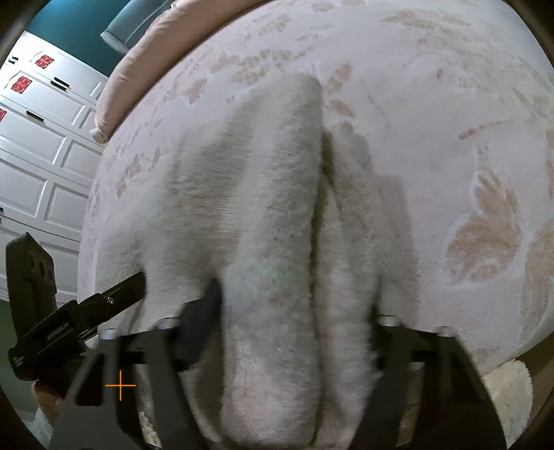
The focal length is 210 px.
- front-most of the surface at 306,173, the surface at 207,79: surface at 306,173
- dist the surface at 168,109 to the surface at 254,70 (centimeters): 23.0
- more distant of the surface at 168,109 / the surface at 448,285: surface at 168,109
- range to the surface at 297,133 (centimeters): 9.4
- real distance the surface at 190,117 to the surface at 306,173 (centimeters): 27.2
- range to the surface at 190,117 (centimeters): 27.5
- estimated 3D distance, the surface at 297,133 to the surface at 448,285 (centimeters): 11.2
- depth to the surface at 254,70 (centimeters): 23.2
